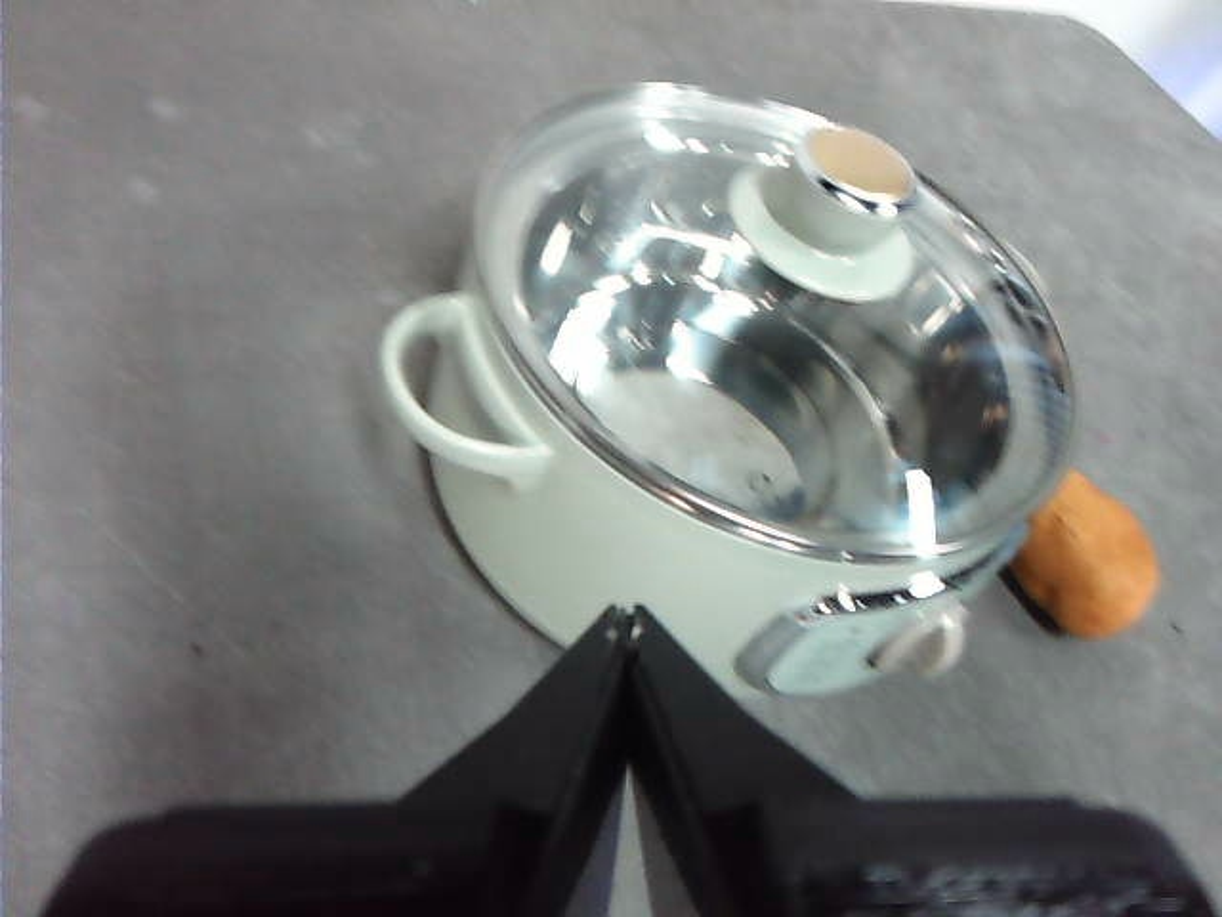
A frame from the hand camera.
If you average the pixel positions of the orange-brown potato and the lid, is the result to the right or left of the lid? Right
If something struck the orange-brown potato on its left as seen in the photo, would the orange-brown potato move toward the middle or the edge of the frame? The edge
